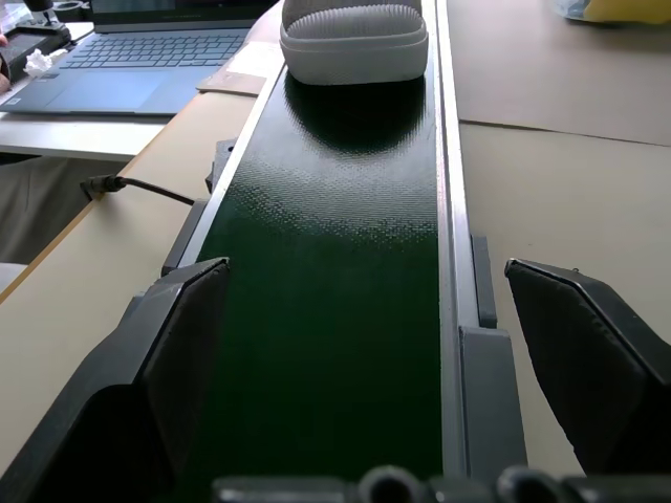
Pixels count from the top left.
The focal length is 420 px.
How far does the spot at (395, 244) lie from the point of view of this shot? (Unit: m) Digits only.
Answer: 0.149
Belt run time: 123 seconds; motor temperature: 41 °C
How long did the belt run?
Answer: 123 seconds
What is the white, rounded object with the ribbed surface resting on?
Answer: It is resting on the dark green conveyor belt.
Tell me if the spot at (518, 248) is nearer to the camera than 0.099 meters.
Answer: no
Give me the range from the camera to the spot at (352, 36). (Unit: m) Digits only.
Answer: 0.201
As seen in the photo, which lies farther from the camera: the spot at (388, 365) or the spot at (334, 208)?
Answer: spot at (334, 208)
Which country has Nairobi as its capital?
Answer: Kenya
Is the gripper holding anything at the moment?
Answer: No, its black jaws are open with nothing between them.
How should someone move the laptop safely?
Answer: Close the lid and lift with both hands.
